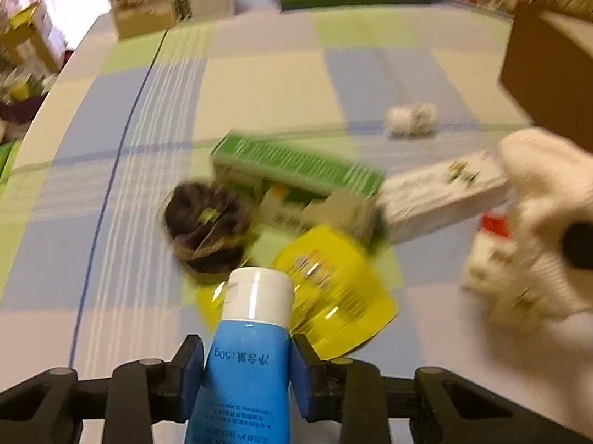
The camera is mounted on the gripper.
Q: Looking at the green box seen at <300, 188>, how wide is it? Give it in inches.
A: 2.2 in, roughly.
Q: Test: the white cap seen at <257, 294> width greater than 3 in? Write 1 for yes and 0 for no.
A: 0
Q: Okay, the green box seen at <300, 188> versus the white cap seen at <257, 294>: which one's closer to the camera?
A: The white cap sits closer.
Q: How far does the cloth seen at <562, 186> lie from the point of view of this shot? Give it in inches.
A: Close to 4.5 in.
